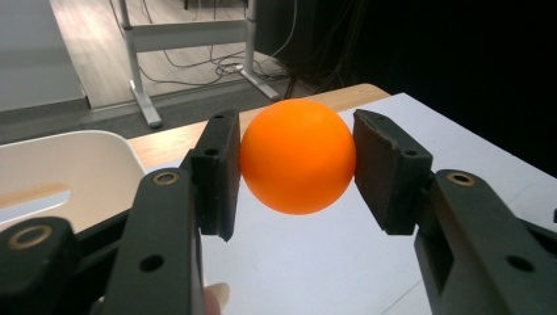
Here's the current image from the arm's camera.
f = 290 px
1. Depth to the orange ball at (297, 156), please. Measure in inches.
3.6 in, roughly.
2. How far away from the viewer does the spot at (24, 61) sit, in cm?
Estimated at 135.5 cm.
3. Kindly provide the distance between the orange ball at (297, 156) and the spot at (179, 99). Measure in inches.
Straight line: 74.4 in.
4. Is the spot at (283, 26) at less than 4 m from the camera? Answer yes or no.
yes
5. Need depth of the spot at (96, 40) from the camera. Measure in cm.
Roughly 239.0 cm.
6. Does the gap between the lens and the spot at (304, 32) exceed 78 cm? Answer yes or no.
yes
